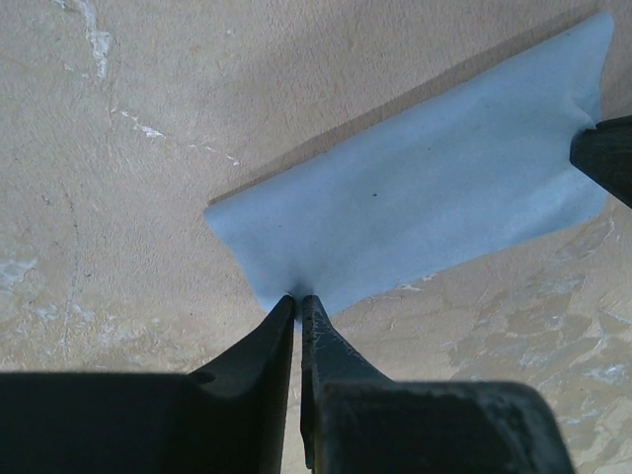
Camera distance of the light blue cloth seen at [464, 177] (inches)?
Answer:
5.3 in
